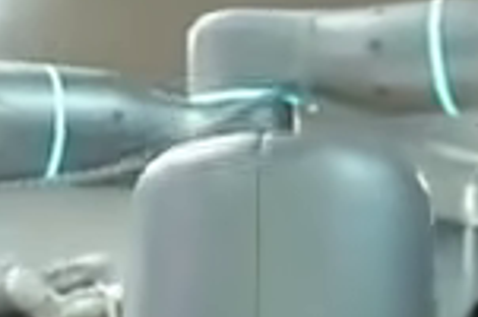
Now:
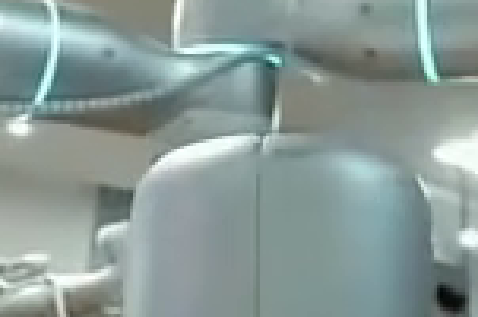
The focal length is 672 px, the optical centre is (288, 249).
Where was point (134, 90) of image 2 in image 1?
[147, 147]
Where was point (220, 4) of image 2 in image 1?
[230, 46]
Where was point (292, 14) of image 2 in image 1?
[305, 50]
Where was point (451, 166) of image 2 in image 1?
out of view
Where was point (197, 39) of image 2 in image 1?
[210, 85]
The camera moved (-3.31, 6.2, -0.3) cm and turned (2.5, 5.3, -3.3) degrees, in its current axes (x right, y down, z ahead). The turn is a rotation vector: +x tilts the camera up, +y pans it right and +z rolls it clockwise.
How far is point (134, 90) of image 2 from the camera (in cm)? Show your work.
Same point in image 1: (147, 147)
Lens distortion: too large to triangulate
Depth ≈ 51.3 cm
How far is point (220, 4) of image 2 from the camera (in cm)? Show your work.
Same point in image 1: (230, 46)
Lens distortion: too large to triangulate
Depth ≈ 55.7 cm
